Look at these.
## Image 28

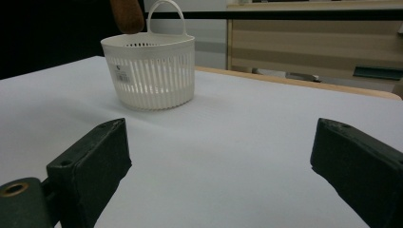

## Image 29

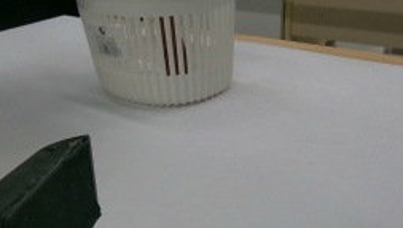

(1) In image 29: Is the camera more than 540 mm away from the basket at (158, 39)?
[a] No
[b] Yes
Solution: a
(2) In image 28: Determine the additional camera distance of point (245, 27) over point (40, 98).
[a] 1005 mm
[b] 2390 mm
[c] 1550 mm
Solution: a
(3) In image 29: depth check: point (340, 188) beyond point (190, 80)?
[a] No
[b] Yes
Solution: a
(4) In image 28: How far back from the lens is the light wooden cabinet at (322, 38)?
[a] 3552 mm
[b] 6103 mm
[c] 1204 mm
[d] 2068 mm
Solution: c
